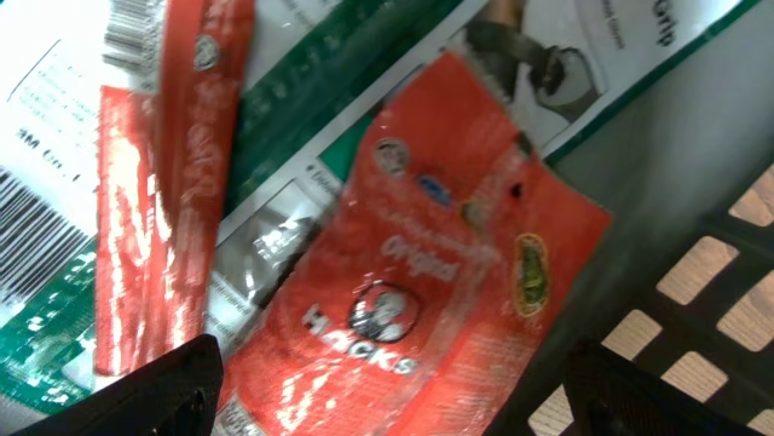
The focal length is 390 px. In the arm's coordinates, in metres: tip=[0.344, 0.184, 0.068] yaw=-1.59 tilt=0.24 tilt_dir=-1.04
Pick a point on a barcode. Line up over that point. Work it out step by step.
Barcode: at (41, 240)
Where the gripper would land: (380, 340)
Gap right in the image ≈ -0.087 m
Gap up in the image ≈ 0.022 m
Image right, in the arm's axes = (cos(yaw), sin(yaw)) = (cos(-1.59), sin(-1.59)) = (-0.019, -1.000)
Image up, in the arm's axes = (-sin(yaw), cos(yaw)) = (1.000, -0.019)
Move = gap right · image right + gap up · image up = -0.087 · (-0.019, -1.000) + 0.022 · (1.000, -0.019) = (0.024, 0.087) m
Target = tip + move = (0.344, 0.184) + (0.024, 0.087) = (0.368, 0.271) m
Distance to move = √(0.024² + 0.087²) = 0.090 m
Already lined up (within 0.02 m)? 0.090 ≥ 0.02, so no
